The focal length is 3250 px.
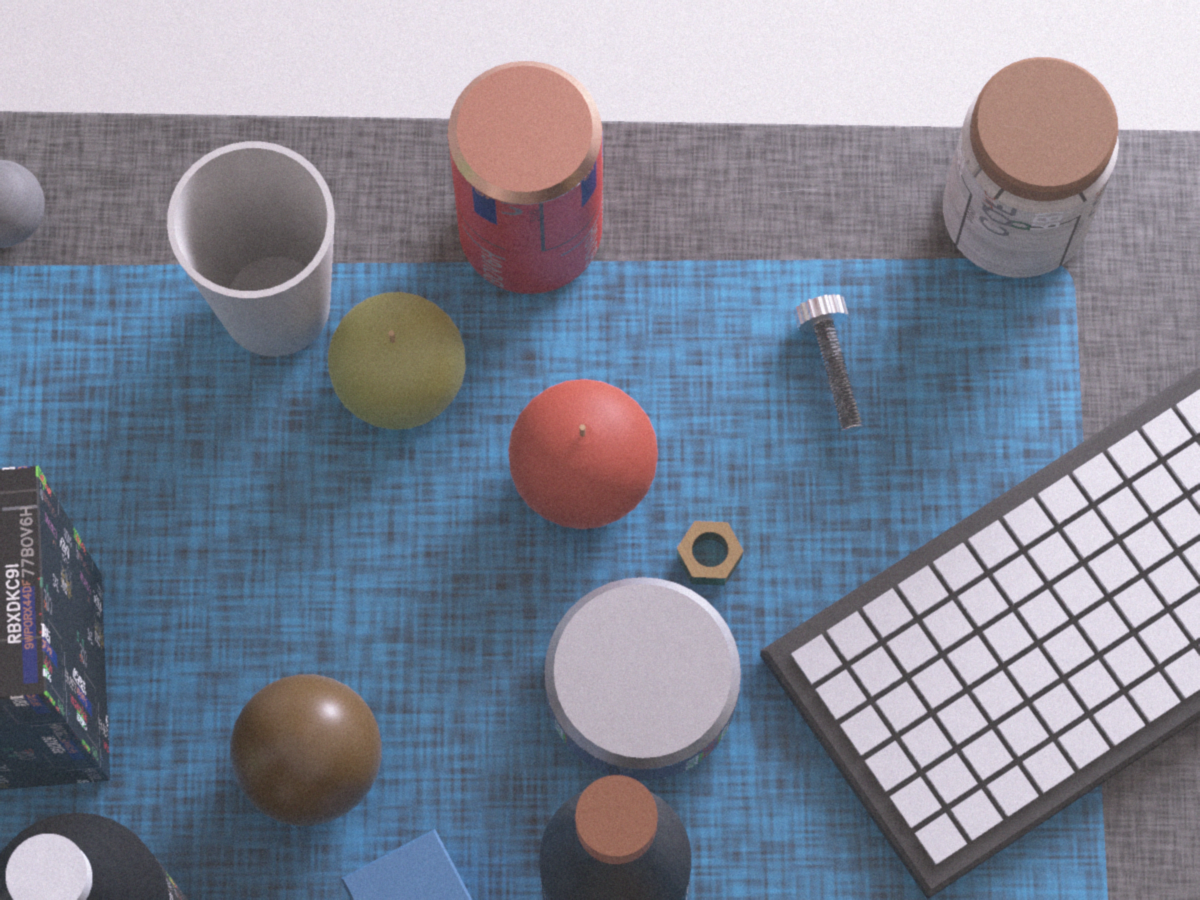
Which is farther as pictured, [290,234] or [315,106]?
[315,106]

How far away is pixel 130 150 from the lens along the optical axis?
59.68 inches

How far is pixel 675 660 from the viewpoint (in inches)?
55.43

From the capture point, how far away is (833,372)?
1.467 metres

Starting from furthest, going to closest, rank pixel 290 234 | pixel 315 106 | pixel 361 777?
pixel 315 106
pixel 290 234
pixel 361 777

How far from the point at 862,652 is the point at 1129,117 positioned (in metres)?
1.175

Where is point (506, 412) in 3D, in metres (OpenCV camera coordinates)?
(-0.042, -0.017, 1.477)

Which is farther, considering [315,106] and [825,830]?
[315,106]

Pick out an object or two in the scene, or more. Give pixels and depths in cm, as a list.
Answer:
- ball (305, 750): 136.7 cm

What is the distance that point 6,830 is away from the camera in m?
1.422

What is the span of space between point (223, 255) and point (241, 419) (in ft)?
0.245

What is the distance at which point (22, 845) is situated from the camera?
1206 millimetres

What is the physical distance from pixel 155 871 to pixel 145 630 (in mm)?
203

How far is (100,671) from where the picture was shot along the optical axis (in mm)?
1424

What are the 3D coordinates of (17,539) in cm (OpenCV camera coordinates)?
(-22.9, 3.5, 128.1)

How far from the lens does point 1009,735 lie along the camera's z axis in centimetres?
141.7

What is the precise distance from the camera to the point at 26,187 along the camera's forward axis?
1474 millimetres

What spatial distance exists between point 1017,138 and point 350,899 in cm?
43.7
